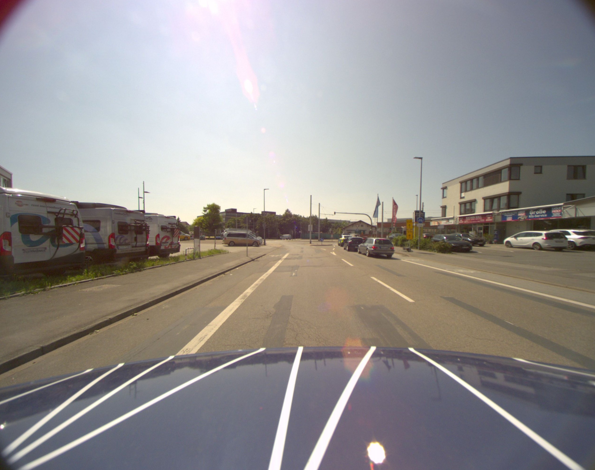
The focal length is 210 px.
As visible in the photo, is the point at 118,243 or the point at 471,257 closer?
the point at 118,243

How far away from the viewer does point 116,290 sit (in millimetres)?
6315

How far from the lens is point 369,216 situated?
46108mm

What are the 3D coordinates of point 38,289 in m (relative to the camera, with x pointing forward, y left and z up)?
(5.67, 6.73, -1.43)

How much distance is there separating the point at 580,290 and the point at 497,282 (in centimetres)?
193

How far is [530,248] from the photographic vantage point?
18574mm

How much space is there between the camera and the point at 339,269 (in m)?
10.6

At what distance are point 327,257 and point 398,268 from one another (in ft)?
19.9

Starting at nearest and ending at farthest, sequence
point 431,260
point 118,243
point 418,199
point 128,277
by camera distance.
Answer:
point 128,277
point 118,243
point 431,260
point 418,199

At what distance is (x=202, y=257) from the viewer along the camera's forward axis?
14.3m

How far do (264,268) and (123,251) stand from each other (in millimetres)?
6165

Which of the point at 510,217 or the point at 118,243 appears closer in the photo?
the point at 118,243

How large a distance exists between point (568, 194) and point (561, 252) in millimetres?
15846

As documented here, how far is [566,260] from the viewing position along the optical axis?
42.7ft

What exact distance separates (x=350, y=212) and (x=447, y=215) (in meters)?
17.8

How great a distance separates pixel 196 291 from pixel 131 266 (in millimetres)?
3548

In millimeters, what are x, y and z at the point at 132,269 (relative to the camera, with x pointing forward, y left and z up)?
(8313, 6295, -1330)

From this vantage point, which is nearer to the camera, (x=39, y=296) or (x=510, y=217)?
(x=39, y=296)

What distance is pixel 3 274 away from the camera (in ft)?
17.9

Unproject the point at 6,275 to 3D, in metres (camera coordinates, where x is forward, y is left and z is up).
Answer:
(5.41, 7.18, -1.01)

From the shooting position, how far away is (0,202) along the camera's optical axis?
18.3 feet

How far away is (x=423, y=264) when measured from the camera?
13.1 meters

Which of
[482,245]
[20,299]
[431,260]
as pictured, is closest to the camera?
[20,299]
